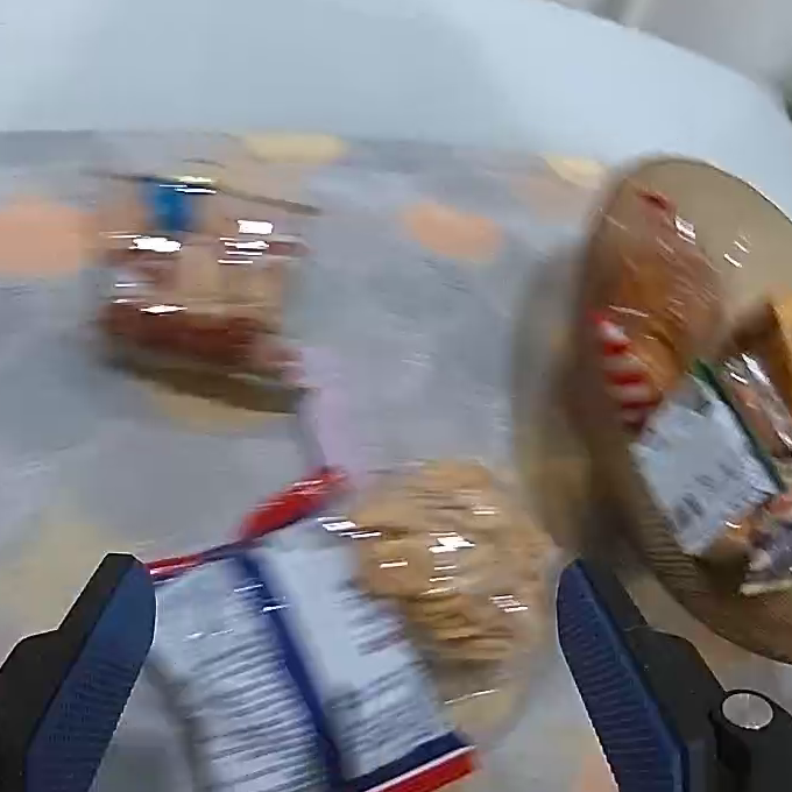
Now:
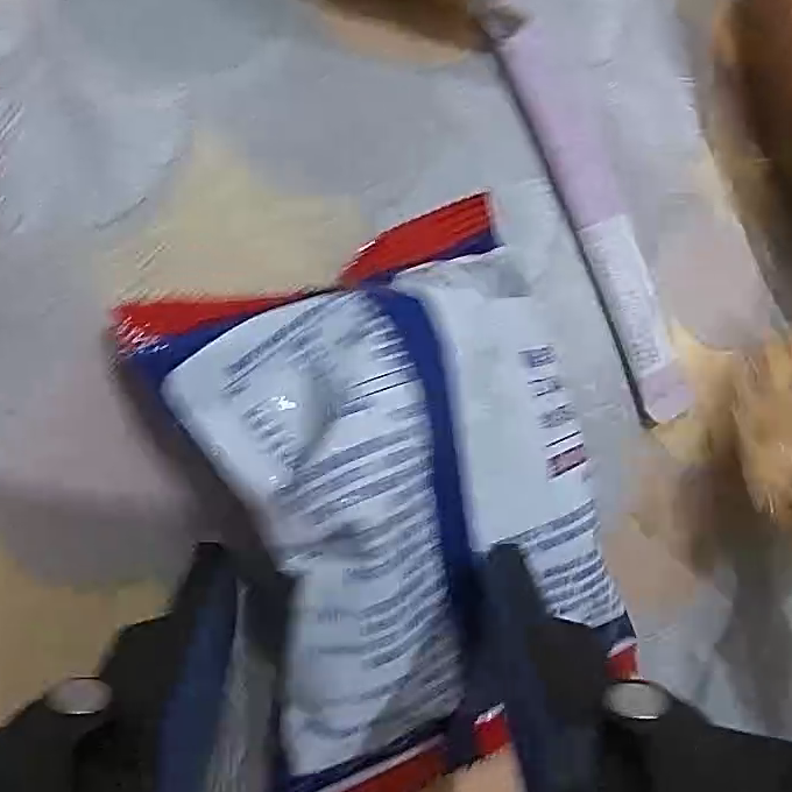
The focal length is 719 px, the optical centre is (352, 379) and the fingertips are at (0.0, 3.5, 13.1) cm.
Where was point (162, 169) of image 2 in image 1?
[27, 518]
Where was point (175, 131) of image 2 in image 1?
[37, 492]
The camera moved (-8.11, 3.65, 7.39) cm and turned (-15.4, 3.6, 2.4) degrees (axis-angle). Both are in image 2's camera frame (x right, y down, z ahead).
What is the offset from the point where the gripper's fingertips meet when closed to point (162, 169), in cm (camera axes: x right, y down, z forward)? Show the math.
In image 1: (27, 518)
Lens distortion: too large to triangulate
Depth by eye ≈ 14.2 cm
Right of the camera ≈ -4.0 cm
Down from the camera ≈ -4.4 cm
From the fingertips = (right, down, depth) - fingertips = (-4.0, -4.4, 14.2) - (0.0, 3.5, 13.1) = (-4.0, -7.9, 1.1) cm
Would closing now pinch that exact spot? no
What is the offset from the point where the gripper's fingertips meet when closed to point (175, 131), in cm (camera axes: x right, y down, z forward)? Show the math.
In image 1: (37, 492)
Lens distortion: too large to triangulate
Depth by eye ≈ 14.4 cm
Right of the camera ≈ -3.8 cm
Down from the camera ≈ -5.3 cm
From the fingertips = (right, down, depth) - fingertips = (-3.8, -5.3, 14.4) - (0.0, 3.5, 13.1) = (-3.8, -8.8, 1.3) cm
Would closing now pinch that exact spot? no
